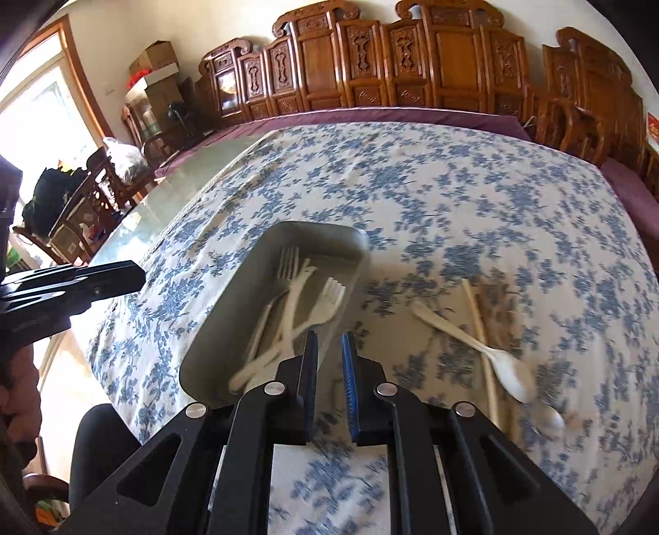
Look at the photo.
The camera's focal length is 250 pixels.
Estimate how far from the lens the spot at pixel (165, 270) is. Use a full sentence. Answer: The camera is separated from the spot at pixel (165, 270) by 376 mm.
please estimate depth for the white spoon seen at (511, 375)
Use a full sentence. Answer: The white spoon seen at (511, 375) is at a depth of 157 mm.
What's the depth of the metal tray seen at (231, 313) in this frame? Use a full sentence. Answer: The depth of the metal tray seen at (231, 313) is 245 mm.
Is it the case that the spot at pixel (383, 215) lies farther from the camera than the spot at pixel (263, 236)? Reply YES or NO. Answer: YES.
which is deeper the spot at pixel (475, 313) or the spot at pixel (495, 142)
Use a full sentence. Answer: Between the spot at pixel (475, 313) and the spot at pixel (495, 142), the one lying at greater depth is the spot at pixel (495, 142).
